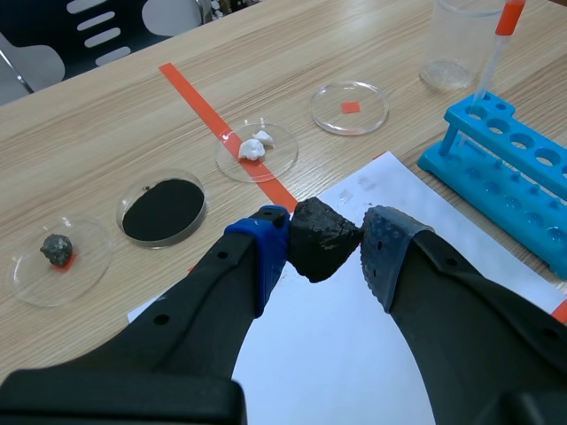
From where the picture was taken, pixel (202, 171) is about 374 mm away.
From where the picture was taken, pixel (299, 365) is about 259 mm away.
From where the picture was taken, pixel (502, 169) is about 334 mm away.
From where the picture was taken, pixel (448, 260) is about 102 mm away.
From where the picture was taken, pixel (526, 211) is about 306 mm away.
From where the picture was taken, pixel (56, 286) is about 306 mm away.
